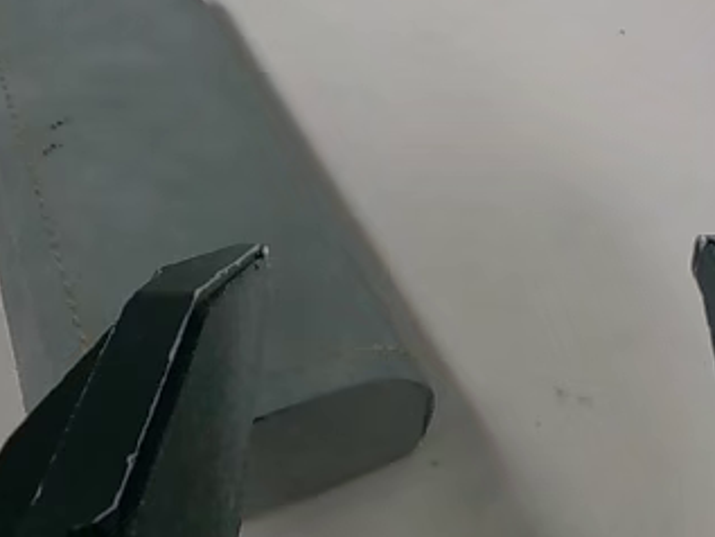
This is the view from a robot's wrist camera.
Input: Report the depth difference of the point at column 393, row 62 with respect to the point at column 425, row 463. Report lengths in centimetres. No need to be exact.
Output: 7
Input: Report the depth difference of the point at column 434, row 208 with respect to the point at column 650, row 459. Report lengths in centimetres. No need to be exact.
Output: 4
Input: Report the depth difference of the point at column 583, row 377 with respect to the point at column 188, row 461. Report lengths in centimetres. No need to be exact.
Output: 7
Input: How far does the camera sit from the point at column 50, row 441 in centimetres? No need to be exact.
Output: 7
